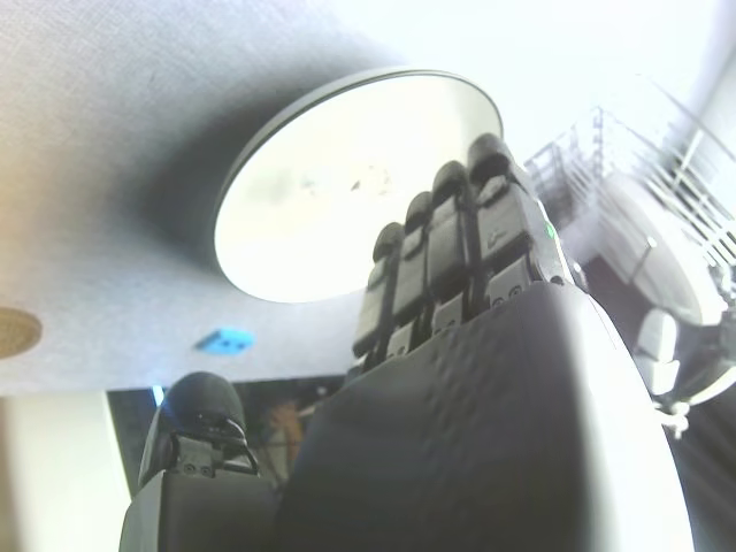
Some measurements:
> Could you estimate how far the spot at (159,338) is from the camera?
approximately 11.4 in
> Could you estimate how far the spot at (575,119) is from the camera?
approximately 12.2 in
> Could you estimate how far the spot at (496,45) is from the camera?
approximately 8.2 in
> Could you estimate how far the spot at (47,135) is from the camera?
approximately 5.4 in
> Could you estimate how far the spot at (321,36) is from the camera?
approximately 6.2 in
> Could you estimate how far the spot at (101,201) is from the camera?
approximately 6.8 in
